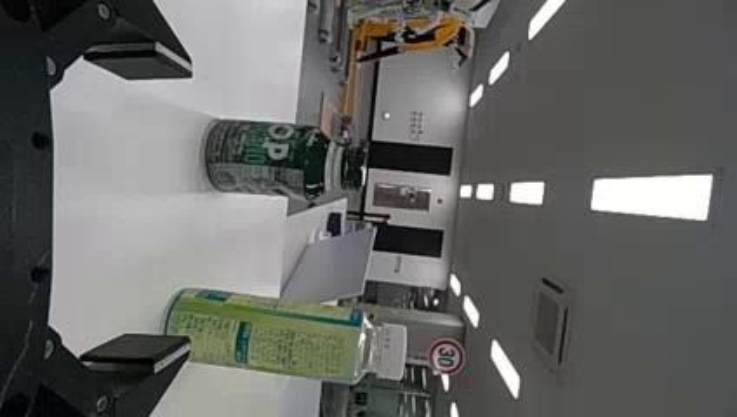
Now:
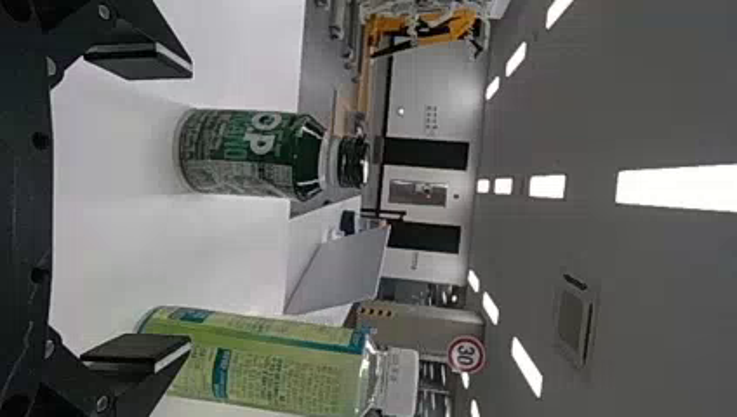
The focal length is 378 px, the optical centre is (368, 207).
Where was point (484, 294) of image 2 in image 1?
[465, 298]
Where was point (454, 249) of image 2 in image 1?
[437, 253]
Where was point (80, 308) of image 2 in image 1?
[129, 285]
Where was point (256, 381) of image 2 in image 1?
[273, 348]
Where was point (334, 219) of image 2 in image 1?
[321, 221]
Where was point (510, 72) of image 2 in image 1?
[493, 80]
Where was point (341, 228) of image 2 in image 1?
[328, 229]
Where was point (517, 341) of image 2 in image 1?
[496, 343]
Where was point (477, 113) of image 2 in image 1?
[461, 120]
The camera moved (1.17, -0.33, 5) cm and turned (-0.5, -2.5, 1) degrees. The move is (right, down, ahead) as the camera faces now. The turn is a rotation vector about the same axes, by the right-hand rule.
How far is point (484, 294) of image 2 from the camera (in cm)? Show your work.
Match in image 1: (465, 298)
Lens distortion: small
With the camera's turn undone = (465, 298) rotated by (0.5, 2.5, -1) degrees = (484, 294)
Disparity in x = 484 - 484 = 0 px, too small to triangulate
Depth by eye ~ 794.9 cm
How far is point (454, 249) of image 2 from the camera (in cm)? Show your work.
Match in image 1: (437, 253)
Lens distortion: small
With the camera's turn undone = (437, 253) rotated by (0.5, 2.5, -1) degrees = (455, 249)
Disparity in x = 455 - 454 = 1 px, too small to triangulate
Depth by eye ~ 982.5 cm
